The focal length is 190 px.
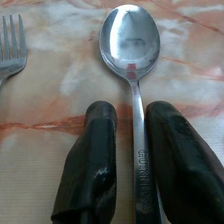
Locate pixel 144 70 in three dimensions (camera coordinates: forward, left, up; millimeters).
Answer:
(120, -20, 26)

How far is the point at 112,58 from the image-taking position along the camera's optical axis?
0.125 meters

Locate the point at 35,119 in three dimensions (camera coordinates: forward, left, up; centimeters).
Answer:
(10.0, 4.2, -0.4)

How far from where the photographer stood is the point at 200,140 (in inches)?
2.83

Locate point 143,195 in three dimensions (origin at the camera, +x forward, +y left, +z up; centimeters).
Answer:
(7.7, -1.3, -3.4)

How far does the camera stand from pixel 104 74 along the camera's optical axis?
0.128m

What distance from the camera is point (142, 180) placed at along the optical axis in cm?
8.0

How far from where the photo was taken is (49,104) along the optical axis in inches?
4.52

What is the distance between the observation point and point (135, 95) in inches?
4.25

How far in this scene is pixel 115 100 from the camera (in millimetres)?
115

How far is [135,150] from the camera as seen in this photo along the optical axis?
0.292ft

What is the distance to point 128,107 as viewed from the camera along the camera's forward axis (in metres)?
0.112
